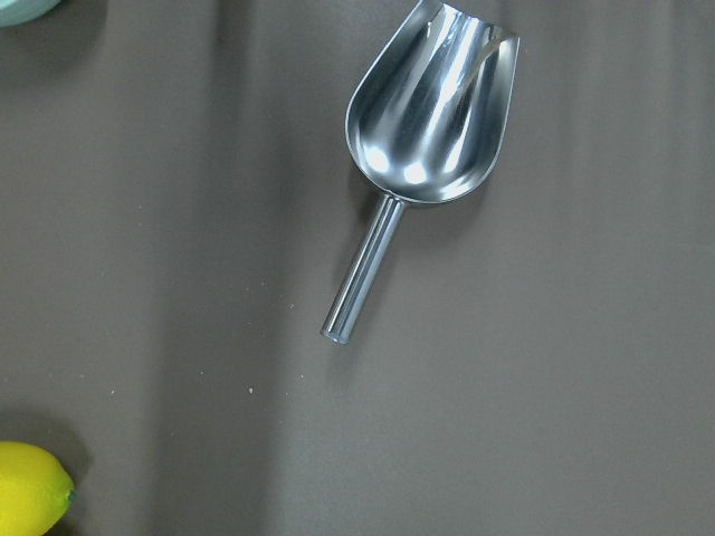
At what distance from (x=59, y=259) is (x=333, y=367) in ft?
0.68

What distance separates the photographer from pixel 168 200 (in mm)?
361

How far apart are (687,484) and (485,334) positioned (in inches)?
6.92

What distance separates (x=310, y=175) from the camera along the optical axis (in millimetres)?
359

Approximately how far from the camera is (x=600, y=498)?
359 millimetres

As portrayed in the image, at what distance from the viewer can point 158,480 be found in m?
0.36

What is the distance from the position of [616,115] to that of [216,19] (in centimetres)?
28.5

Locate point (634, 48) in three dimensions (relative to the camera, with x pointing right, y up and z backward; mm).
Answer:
(190, 150, -355)

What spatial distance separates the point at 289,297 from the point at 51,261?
0.555ft

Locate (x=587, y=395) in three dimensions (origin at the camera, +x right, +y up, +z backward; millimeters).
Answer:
(158, -90, -359)

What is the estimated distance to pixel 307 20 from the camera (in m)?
0.36

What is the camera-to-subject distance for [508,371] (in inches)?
14.14

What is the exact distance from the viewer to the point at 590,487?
35.9 centimetres

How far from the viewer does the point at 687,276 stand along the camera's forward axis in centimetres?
35.6

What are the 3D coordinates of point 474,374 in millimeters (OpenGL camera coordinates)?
(80, -75, -359)

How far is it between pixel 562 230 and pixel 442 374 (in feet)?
0.43

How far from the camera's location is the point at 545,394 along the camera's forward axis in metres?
0.36

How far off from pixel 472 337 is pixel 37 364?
306mm
